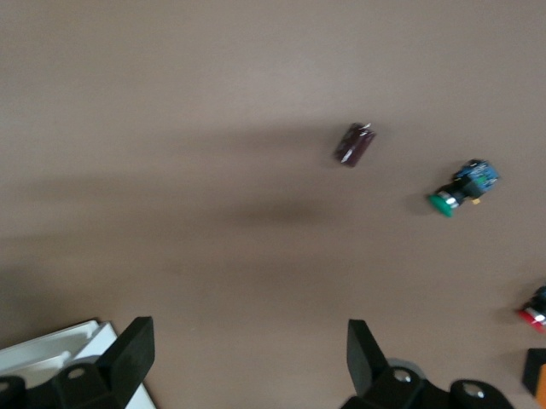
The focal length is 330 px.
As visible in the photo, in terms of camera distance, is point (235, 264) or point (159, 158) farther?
point (235, 264)

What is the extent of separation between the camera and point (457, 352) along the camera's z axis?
1.691 feet

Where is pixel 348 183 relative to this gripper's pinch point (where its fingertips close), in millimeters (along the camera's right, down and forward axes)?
(110, -90, 285)

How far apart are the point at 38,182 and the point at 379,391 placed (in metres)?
0.54

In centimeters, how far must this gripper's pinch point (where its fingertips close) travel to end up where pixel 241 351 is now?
42.0

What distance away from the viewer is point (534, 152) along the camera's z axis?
421 millimetres

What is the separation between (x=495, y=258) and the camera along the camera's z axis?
1.531 ft

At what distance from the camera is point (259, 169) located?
45.1 centimetres

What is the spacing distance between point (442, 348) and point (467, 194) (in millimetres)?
260

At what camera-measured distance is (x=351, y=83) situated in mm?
411

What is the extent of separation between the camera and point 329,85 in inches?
16.30

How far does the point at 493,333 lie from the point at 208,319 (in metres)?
0.44

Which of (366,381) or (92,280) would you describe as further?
(92,280)

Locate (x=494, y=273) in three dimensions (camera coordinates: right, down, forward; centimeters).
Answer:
(31.7, 9.9, 47.4)

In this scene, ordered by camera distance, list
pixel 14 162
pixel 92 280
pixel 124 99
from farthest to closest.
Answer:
pixel 92 280
pixel 14 162
pixel 124 99

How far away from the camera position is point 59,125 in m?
0.45

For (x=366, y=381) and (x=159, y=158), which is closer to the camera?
(x=366, y=381)

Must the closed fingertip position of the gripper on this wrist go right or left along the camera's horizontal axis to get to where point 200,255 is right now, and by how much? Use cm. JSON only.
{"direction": "left", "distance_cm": 10.2}

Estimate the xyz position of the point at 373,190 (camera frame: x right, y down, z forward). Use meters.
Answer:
(0.133, -0.021, 0.449)

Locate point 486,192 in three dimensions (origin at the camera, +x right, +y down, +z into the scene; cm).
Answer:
(28.4, -1.8, 44.0)

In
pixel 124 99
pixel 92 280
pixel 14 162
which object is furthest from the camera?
pixel 92 280

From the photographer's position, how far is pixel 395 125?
1.387ft

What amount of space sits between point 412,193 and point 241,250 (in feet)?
0.83

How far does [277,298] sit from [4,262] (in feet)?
1.43

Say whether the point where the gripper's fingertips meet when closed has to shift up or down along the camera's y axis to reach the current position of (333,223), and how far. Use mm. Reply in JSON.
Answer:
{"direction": "up", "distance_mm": 35}

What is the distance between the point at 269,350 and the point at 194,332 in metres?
0.12

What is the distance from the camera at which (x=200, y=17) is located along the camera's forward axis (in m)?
0.40
